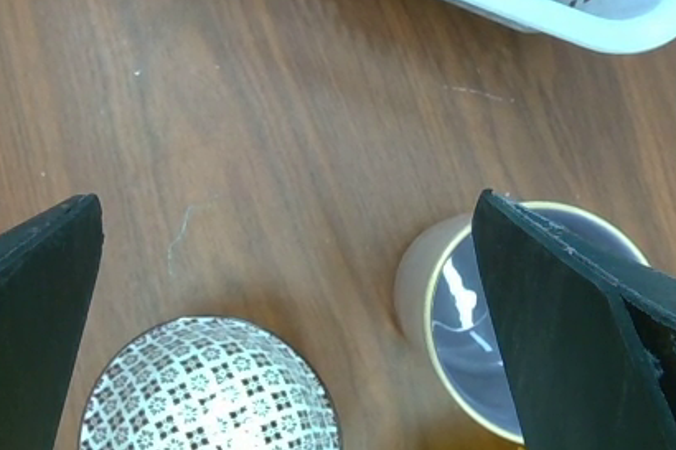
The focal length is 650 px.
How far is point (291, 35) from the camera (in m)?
0.37
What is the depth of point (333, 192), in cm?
35.7
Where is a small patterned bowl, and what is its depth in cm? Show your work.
Location: (206, 417)
Edges: (84, 416), (335, 416)
Span in pixels = 335 - 84 = 251 px
True span ~ 10.8 cm
Depth = focal length * true span / span in pixels = 650 * 10.8 / 251 = 28.0 cm
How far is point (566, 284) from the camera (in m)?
0.10
